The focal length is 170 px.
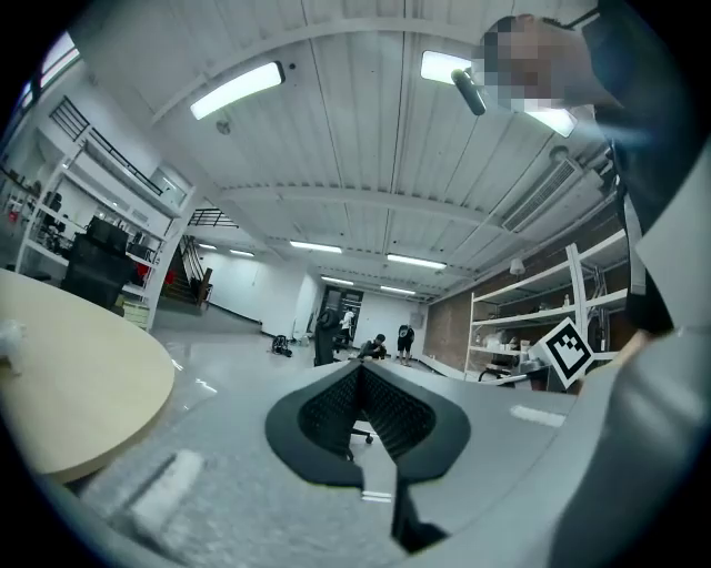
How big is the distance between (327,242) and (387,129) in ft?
9.923

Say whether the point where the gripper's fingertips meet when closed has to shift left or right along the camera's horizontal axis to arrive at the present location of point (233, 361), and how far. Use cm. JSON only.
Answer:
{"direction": "left", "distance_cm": 194.0}

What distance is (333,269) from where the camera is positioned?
542.4 cm

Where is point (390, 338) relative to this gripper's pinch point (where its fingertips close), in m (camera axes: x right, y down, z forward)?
(0.989, 1.766, 4.878)

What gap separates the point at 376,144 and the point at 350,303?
4.370 m

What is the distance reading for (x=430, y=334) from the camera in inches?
195.84

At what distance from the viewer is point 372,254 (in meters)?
4.134

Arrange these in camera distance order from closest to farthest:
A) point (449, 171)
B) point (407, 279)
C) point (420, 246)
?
point (449, 171) → point (420, 246) → point (407, 279)

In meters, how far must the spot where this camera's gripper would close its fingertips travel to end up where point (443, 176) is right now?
2.292

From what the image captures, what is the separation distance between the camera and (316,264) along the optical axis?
5274 millimetres

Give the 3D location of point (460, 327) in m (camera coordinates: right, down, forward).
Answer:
(2.706, 1.264, 3.970)

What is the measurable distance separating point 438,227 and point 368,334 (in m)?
3.673

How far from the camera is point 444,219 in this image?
7.879 ft

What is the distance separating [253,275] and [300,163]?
13.387 feet

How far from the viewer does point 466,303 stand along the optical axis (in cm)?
398.4

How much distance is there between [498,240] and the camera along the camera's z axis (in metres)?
2.429

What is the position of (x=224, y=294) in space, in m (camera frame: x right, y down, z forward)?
(-4.389, 0.471, 4.685)

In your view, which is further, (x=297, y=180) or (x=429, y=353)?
(x=429, y=353)

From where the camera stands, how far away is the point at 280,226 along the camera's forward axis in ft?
12.211

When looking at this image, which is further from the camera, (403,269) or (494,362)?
(403,269)

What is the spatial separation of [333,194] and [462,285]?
13.366ft

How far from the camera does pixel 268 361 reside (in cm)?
269.3

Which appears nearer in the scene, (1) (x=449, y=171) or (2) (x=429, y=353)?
(1) (x=449, y=171)

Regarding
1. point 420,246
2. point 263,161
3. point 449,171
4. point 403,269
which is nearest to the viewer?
point 449,171

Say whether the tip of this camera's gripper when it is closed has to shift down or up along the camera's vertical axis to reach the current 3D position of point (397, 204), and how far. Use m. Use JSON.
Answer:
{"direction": "up", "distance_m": 1.075}

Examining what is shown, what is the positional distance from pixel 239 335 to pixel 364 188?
452.7 cm

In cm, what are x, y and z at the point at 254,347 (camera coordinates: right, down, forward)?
(-228.4, 149.9, 323.3)
